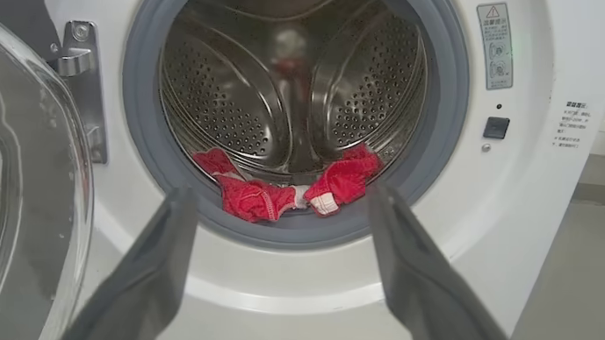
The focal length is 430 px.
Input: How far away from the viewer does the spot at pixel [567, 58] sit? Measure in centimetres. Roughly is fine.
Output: 40 centimetres.
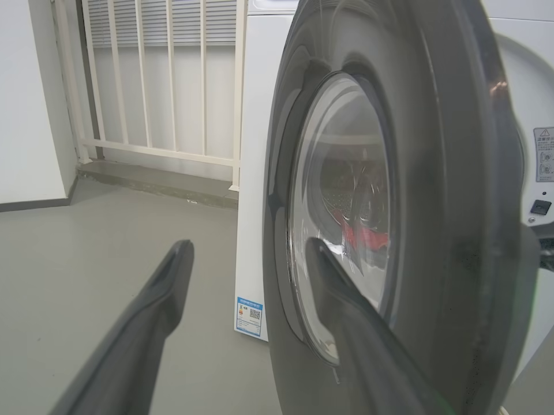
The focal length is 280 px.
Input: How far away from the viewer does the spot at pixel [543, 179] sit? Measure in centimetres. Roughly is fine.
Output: 45 centimetres.
